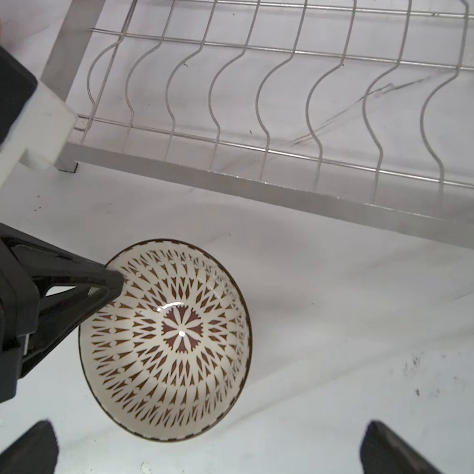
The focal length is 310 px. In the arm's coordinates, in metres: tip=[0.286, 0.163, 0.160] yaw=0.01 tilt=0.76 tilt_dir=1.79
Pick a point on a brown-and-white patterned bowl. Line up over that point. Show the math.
Brown-and-white patterned bowl: pixel (164, 340)
Where the gripper would land: (234, 395)
Error right in the picture ≈ -0.051 m
Error up in the picture ≈ 0.031 m
Picture right, in the arm's axes = (cos(yaw), sin(yaw)) = (cos(0.01), sin(0.01)) = (1.000, 0.010)
Picture up, in the arm's axes = (-sin(yaw), cos(yaw)) = (-0.010, 1.000)
Move = error right × picture right + error up × picture up = -0.051 × (1.000, 0.010) + 0.031 × (-0.010, 1.000) = (-0.051, 0.030) m
Target = tip + move = (0.286, 0.163) + (-0.051, 0.030) = (0.235, 0.193) m
Distance to move = √((-0.051)² + 0.030²) = 0.059 m
Lined up before the move (within 0.02 m)? 0.059 ≥ 0.02, so no
